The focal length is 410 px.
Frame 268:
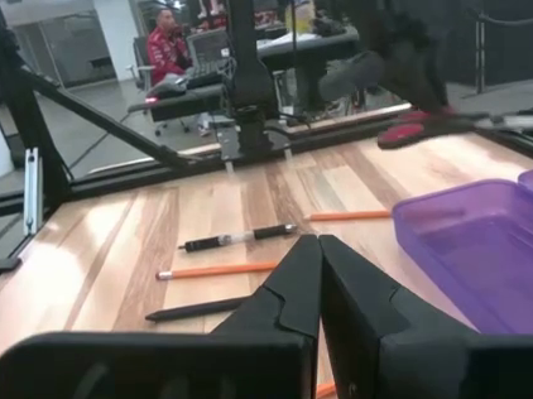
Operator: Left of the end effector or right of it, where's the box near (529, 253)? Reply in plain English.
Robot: The side of the gripper that the box near (529, 253) is on is the right.
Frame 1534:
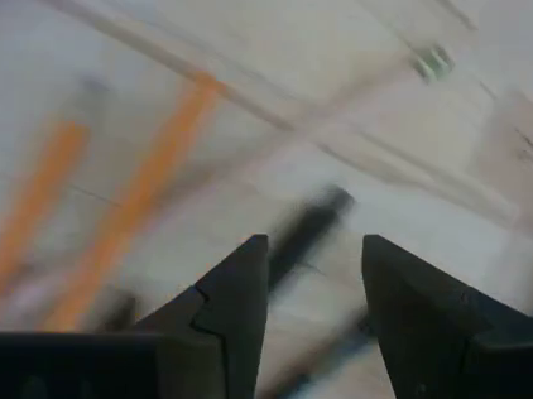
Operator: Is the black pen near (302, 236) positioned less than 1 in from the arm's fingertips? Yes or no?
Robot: no
